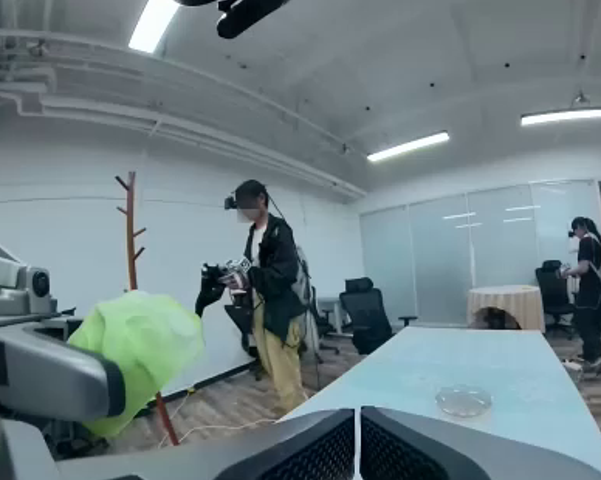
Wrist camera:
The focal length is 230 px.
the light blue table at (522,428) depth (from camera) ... 0.24 meters.
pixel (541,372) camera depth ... 0.40 meters.
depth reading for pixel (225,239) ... 2.97 meters.
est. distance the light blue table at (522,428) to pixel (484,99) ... 4.00 meters.
